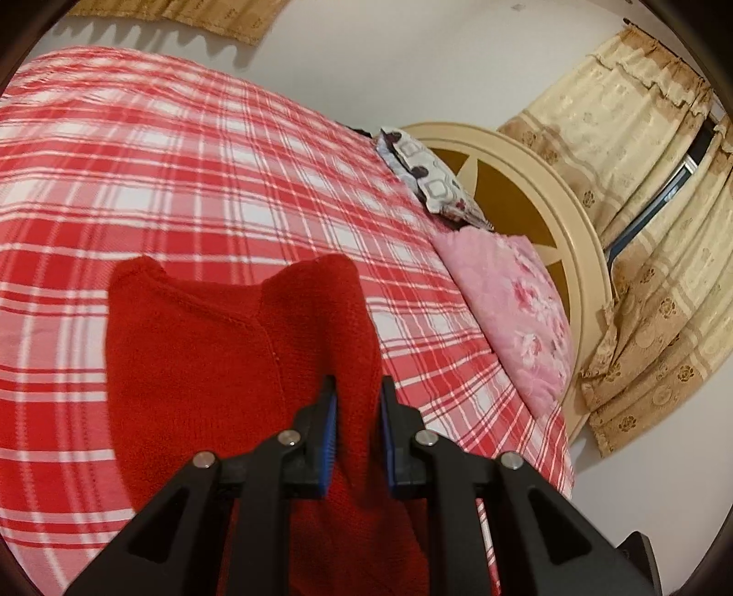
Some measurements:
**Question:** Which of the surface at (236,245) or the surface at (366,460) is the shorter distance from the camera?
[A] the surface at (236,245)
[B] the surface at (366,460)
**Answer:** B

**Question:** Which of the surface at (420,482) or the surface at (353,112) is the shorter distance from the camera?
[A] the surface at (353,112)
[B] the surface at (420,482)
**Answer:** B

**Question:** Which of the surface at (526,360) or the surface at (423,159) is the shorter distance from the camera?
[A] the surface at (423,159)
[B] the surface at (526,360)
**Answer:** B

